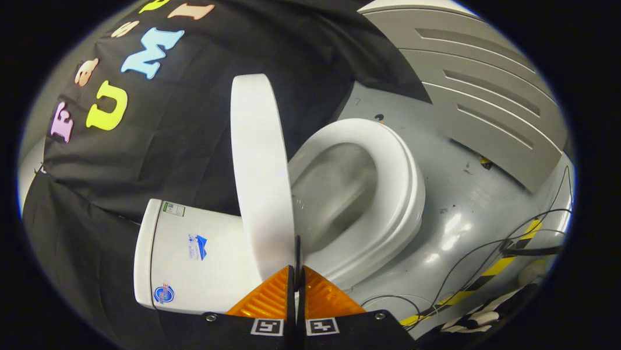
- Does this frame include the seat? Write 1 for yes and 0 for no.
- 1
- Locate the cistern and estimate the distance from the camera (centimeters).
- 194,257, 35 cm
